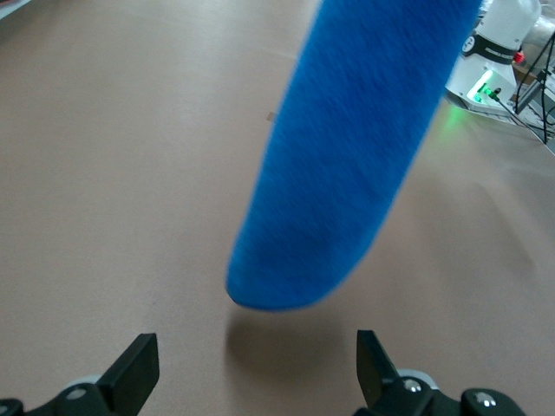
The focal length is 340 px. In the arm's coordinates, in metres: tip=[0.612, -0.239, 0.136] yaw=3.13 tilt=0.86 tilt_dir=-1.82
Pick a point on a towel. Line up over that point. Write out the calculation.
Towel: pixel (347, 155)
Where the gripper would land: (221, 406)
Offset right in the picture: about 0.037 m
Offset up in the picture: about 0.088 m
Picture right, in the arm's axes = (cos(yaw), sin(yaw)) = (cos(3.13), sin(3.13)) = (-1.000, 0.012)
Picture up, in the arm's axes = (-sin(yaw), cos(yaw)) = (-0.012, -1.000)
Move = offset right * picture right + offset up * picture up = 0.037 * (-1.000, 0.012) + 0.088 * (-0.012, -1.000) = (-0.038, -0.088) m
New position = tip + move = (0.612, -0.239) + (-0.038, -0.088) = (0.574, -0.327) m
Length of the move = sqrt((-0.038)^2 + (-0.088)^2) = 0.096 m
Lined up to begin with (within 0.02 m)? 0.096 >= 0.02, so no
